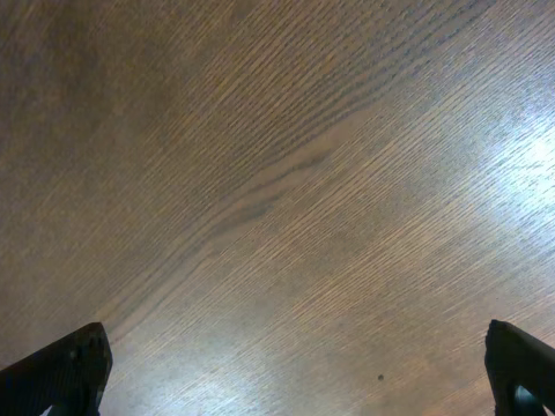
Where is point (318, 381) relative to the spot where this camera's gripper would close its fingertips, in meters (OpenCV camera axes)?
(0.031, 0.107, 0.209)

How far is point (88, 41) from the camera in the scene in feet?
0.68

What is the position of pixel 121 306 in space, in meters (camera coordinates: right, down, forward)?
(-0.117, 0.074, 0.285)

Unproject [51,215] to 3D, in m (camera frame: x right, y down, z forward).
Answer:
(-0.152, 0.005, 0.256)

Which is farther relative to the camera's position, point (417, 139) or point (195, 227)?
point (195, 227)

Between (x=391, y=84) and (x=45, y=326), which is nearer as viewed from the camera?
(x=391, y=84)

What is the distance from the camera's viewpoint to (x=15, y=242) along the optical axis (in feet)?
0.88

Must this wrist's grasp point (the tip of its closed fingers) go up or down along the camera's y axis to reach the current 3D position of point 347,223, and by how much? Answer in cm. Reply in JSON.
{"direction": "up", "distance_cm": 2.4}

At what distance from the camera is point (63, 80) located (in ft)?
0.72

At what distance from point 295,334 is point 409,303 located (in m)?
0.09

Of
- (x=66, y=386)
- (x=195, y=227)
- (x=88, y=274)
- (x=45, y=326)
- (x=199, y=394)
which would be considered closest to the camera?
(x=66, y=386)

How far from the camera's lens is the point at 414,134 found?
0.22m

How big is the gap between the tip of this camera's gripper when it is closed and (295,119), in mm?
150

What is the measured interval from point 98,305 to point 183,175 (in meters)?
0.13

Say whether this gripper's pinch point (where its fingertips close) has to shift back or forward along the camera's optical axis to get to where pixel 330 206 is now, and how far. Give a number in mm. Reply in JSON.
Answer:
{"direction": "forward", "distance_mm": 143}

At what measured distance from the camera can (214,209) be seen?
245mm

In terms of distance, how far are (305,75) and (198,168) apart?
8.5 centimetres

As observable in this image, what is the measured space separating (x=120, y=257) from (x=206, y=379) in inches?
4.99

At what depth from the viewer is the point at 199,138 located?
22.6 centimetres

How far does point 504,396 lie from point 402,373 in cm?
23.7

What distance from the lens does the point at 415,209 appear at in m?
0.23

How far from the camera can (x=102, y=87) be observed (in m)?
0.22

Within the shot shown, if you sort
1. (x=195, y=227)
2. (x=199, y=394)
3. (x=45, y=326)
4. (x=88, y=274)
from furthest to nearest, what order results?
(x=199, y=394) > (x=45, y=326) > (x=88, y=274) > (x=195, y=227)

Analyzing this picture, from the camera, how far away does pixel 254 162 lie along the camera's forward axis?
0.23 m

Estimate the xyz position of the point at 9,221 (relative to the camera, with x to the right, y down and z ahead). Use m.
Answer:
(-0.183, 0.009, 0.261)

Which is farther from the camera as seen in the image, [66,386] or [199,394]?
[199,394]

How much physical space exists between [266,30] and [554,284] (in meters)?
0.25
